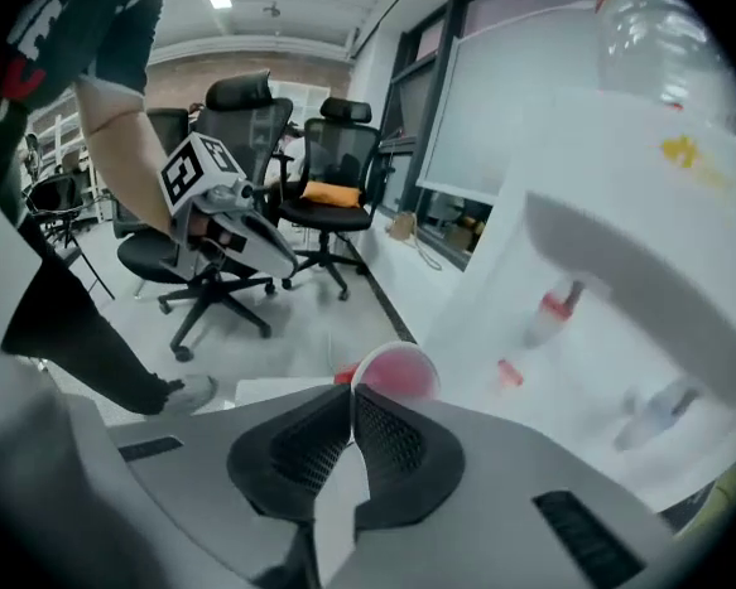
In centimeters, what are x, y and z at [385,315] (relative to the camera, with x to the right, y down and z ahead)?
(10.7, 13.0, 114.9)

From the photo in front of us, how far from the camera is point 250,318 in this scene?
76.4 cm

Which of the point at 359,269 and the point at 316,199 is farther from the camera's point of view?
the point at 359,269

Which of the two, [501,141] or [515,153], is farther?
[501,141]

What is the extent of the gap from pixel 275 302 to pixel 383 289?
2.126 feet

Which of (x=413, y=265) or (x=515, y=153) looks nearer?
(x=515, y=153)

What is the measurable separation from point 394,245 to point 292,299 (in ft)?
2.24

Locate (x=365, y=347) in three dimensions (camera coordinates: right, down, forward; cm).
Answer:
(-1.2, 26.4, 93.2)

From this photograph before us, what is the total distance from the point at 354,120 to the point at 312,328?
1377 millimetres

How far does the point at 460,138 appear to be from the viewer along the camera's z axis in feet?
3.06

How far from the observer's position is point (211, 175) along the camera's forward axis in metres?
0.14

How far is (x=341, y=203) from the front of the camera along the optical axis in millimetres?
1125

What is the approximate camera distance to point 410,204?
1426 mm

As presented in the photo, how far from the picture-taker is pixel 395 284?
3.518ft

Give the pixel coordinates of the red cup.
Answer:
(395, 371)

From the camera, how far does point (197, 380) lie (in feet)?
1.68

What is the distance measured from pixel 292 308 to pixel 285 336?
20.2 cm

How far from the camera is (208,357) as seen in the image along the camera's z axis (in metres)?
0.64
